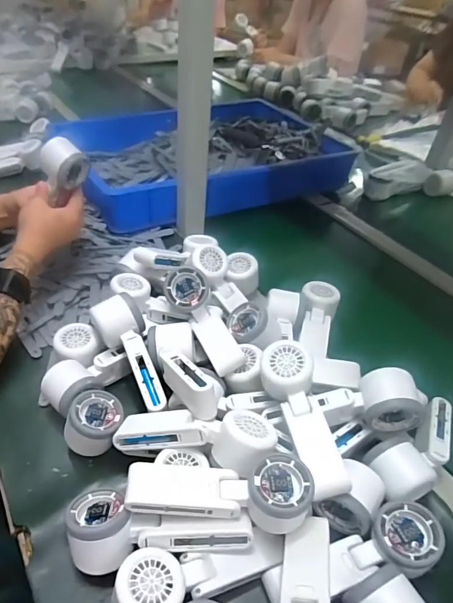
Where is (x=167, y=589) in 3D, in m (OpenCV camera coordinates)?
(-0.048, 0.235, 0.323)

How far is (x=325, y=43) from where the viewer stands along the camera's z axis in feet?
6.443

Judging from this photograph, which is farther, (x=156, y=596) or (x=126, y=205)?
(x=126, y=205)

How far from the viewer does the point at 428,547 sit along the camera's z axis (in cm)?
36.7

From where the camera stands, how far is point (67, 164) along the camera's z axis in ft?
2.001

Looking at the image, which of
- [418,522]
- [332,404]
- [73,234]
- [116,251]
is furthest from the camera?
[116,251]

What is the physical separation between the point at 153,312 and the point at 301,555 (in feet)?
1.158

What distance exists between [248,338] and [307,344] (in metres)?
0.097

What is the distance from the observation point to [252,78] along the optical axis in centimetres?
157.3

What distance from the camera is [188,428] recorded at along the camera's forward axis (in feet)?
1.347

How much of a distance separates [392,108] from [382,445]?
1.447 m

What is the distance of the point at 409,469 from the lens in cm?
43.5

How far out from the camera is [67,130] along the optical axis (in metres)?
1.001

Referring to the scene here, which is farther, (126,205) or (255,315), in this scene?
(126,205)

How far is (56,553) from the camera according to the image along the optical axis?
14.65 inches

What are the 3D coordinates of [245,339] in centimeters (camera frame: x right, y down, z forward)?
(2.2, 4.9, 53.2)

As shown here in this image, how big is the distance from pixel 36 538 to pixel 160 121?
954mm

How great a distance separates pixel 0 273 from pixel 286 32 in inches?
79.09

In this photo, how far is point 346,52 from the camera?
74.92 inches

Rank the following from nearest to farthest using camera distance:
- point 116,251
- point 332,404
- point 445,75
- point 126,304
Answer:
point 332,404 → point 126,304 → point 116,251 → point 445,75

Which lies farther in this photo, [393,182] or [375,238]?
[393,182]

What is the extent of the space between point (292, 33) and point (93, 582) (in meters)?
2.271

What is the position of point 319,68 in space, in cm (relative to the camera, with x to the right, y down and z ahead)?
(29.1, -73.3, 143.4)
